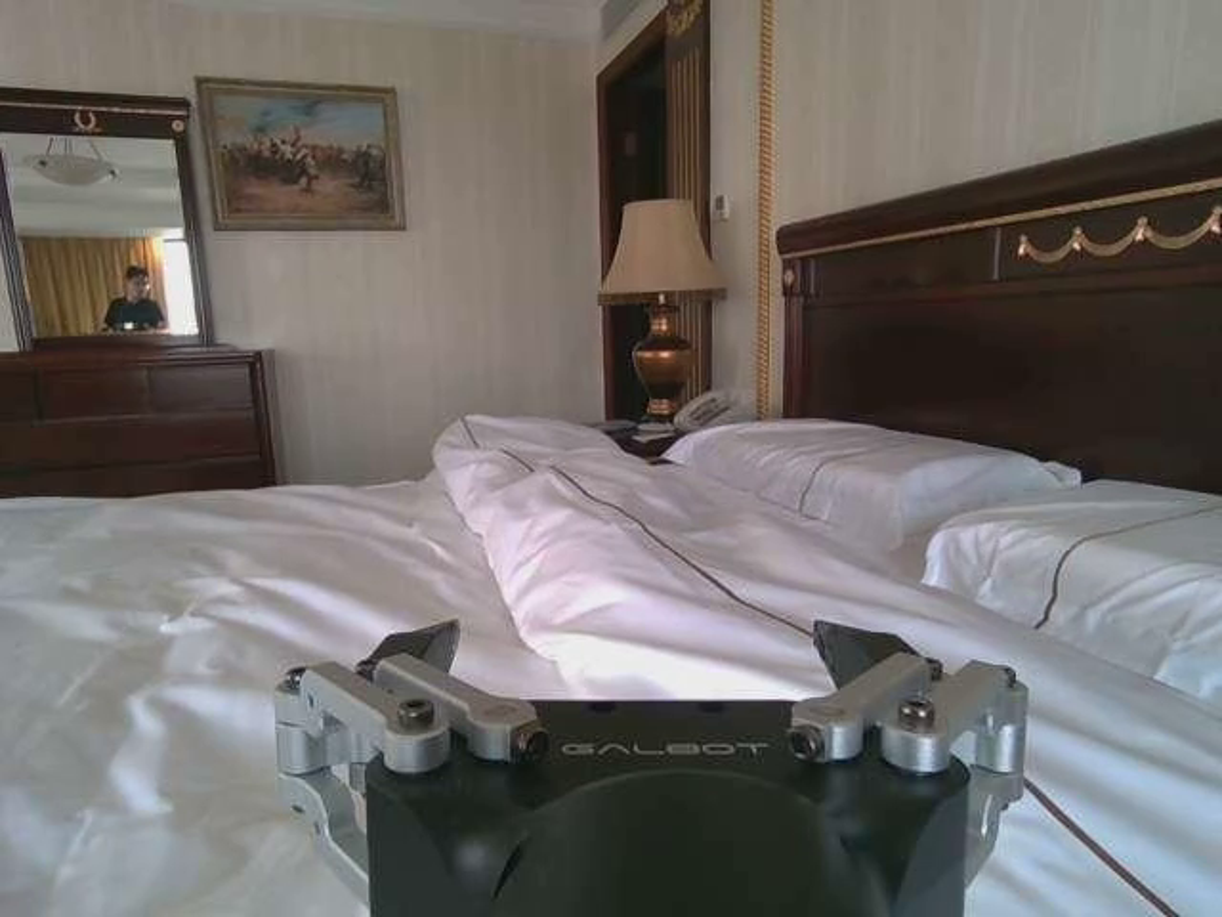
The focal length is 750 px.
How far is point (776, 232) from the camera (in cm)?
208.3
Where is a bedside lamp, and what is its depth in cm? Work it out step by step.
Pixel: (659, 262)
Endpoints: (637, 373), (687, 201)
Span in the image = √((687 - 637)² + (373 - 201)²) = 179 px
Physical span ≈ 57.4 cm
Distance = focal length · physical span / span in the image = 750 · 57.4 / 179 = 240.5 cm
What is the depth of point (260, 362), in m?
2.865
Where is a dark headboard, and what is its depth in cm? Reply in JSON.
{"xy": [1033, 310], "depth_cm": 136.2}
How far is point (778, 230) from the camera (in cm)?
207.3
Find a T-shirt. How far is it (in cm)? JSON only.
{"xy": [142, 314], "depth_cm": 307.1}
